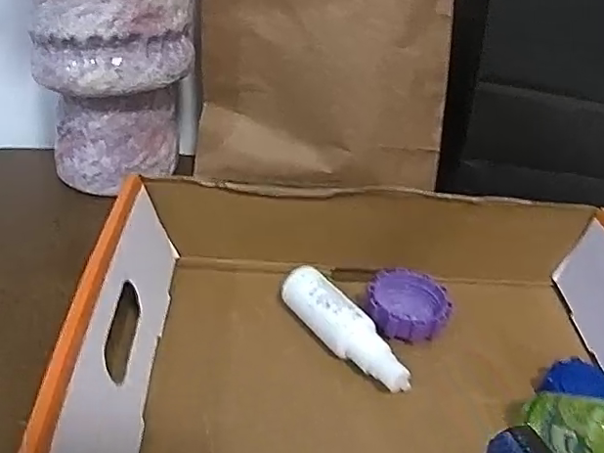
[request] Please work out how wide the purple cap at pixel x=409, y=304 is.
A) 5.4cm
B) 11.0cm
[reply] A
